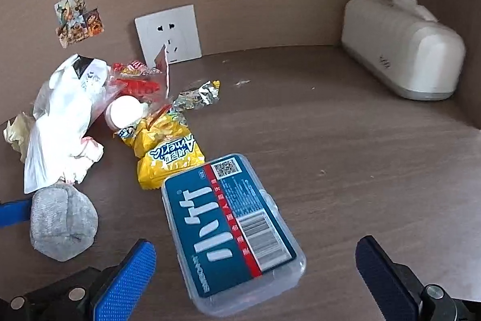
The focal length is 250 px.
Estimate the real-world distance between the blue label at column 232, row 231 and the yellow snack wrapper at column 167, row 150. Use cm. roughly 8.6 centimetres
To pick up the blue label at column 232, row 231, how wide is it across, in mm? roughly 48 millimetres
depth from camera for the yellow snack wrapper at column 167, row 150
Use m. roughly 0.169 metres
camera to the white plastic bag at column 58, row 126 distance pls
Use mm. roughly 138 millimetres
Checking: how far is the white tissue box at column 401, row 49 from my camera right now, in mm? roughly 207 millimetres
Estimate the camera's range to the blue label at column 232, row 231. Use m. roughly 0.116 metres
